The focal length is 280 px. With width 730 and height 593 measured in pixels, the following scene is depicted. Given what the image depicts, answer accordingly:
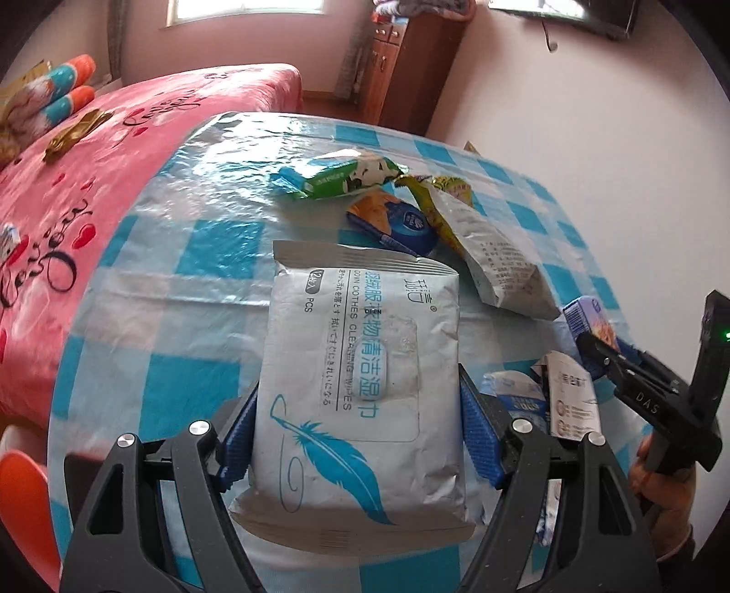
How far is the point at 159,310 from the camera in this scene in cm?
13.9

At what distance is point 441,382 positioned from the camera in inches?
3.73

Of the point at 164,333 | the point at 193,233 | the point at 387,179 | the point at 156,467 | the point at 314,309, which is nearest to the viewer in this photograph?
the point at 156,467

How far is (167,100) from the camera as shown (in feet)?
1.989

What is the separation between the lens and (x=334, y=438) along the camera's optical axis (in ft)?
0.264

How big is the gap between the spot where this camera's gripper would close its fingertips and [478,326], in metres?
0.105

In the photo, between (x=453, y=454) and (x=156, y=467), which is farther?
(x=453, y=454)

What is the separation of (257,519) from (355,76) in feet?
8.749

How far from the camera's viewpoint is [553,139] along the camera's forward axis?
604 mm

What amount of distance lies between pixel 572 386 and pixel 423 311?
0.143 m

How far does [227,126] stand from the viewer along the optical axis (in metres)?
0.280

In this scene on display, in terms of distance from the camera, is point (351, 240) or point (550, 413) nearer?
point (550, 413)

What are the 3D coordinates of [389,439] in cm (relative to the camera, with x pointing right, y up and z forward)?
(0.9, -4.5, 8.1)

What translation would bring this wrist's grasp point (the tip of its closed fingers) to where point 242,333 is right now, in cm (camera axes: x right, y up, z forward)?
(-6.7, 1.5, 1.7)

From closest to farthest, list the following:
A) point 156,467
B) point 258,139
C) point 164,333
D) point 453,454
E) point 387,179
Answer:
point 156,467
point 453,454
point 164,333
point 387,179
point 258,139

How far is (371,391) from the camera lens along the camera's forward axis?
3.53 inches

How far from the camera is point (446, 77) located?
1.146m

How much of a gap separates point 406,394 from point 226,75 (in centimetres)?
145.3

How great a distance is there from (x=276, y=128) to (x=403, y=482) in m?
0.370

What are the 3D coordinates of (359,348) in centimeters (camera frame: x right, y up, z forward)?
(0.0, -1.8, 9.8)

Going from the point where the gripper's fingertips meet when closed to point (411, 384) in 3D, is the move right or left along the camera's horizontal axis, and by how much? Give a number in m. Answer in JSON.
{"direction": "right", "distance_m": 0.018}

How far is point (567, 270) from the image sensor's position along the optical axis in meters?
0.276

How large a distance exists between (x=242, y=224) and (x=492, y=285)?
18.2 cm

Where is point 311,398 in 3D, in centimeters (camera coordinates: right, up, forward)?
(-1.6, -3.3, 8.8)

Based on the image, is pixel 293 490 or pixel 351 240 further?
pixel 351 240

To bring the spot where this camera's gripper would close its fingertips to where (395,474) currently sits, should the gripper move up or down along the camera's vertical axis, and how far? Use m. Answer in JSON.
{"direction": "down", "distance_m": 0.020}

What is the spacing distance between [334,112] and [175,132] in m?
1.789
